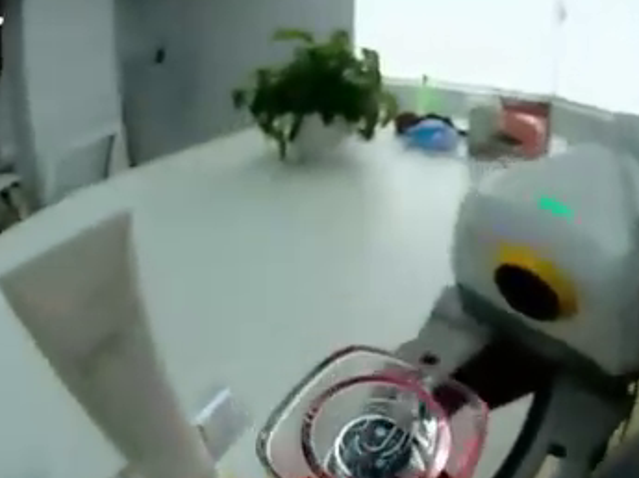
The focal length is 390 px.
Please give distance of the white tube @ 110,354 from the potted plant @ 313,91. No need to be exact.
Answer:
Around 78 cm.
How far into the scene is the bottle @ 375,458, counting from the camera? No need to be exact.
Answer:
Around 8 cm.
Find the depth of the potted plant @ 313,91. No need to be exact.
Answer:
Around 83 cm.
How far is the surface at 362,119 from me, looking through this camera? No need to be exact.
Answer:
Around 92 cm.
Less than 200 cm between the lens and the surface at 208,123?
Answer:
Nope.
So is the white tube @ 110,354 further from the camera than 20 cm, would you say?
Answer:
Nope.
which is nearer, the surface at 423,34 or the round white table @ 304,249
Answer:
The round white table @ 304,249.
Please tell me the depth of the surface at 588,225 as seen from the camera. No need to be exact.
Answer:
Around 8 cm.
